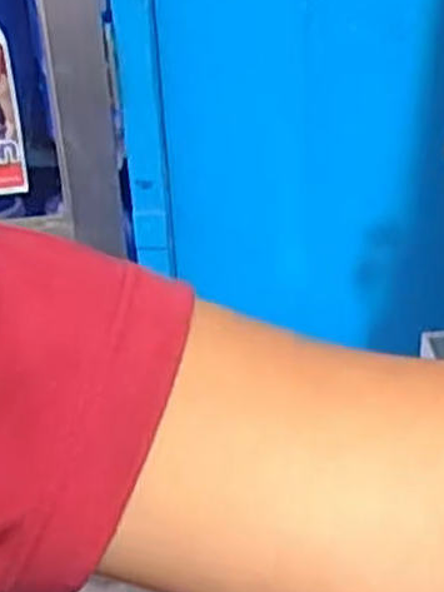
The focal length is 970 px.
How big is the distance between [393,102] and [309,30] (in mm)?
94

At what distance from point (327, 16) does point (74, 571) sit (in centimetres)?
68.2

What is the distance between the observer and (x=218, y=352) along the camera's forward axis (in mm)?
228

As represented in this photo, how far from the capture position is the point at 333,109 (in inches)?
34.12

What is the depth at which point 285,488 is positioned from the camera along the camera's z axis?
0.669 feet

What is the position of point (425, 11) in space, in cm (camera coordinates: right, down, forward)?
(16.3, -22.9, 81.9)

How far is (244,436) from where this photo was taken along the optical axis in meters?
0.208

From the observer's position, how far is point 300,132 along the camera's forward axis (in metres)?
0.874

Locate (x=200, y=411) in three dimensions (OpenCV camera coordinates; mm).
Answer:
(-5, 25, 213)

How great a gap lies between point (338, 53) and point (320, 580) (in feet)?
2.274

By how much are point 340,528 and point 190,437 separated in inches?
1.44

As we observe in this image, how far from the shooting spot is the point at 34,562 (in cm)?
22.3

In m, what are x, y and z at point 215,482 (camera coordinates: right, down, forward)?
(-0.001, 0.040, 0.207)

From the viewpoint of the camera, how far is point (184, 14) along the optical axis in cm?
82.4

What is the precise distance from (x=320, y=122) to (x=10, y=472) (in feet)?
2.306

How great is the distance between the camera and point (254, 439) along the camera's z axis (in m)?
0.208

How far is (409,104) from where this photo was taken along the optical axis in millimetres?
853
